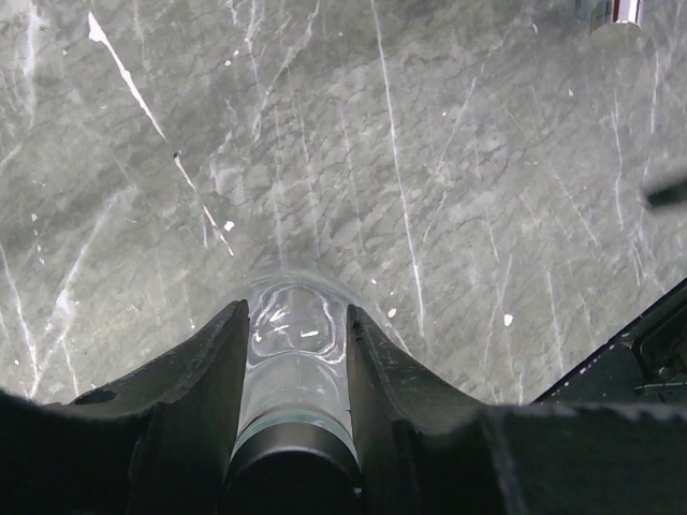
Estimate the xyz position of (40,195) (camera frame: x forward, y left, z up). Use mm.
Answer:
(298, 203, 41)

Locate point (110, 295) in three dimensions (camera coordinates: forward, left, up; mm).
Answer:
(308, 160, -26)

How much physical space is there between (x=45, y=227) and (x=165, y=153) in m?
0.094

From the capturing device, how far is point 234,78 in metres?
0.342

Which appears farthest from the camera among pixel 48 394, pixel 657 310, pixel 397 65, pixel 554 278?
pixel 657 310

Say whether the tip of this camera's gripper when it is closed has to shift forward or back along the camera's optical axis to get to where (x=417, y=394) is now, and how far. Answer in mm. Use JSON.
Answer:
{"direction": "back", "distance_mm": 69}

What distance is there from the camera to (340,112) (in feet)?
1.200

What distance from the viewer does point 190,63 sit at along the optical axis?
333 millimetres

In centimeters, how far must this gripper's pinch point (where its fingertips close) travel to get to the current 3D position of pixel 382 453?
8.2

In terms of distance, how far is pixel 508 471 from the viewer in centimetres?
3.4

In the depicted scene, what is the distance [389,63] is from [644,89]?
268 millimetres

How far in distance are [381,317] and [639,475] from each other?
0.336 m

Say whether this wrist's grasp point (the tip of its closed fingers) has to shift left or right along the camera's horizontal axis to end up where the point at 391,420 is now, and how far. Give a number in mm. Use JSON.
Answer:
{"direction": "right", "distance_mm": 20}

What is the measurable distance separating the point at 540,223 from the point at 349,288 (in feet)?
0.610

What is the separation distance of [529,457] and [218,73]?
1.172 ft

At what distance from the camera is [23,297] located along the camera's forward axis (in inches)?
11.47

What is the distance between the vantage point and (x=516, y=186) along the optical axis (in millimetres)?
412

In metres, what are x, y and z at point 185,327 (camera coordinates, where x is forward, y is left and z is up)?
(0.321, 0.112, -0.050)

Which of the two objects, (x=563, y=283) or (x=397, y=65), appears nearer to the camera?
(x=397, y=65)

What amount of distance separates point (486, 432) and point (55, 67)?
0.369 m

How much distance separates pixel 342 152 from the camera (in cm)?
36.5

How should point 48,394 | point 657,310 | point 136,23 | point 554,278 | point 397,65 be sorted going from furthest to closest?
point 657,310 > point 554,278 > point 397,65 > point 136,23 > point 48,394

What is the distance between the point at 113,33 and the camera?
12.51 inches

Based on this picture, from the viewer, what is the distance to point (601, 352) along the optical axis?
430 millimetres

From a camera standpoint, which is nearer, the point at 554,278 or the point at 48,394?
the point at 48,394

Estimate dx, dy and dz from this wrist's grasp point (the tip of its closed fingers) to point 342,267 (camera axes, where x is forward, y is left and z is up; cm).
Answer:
(21.0, -1.3, 1.1)

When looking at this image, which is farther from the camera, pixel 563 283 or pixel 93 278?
pixel 563 283
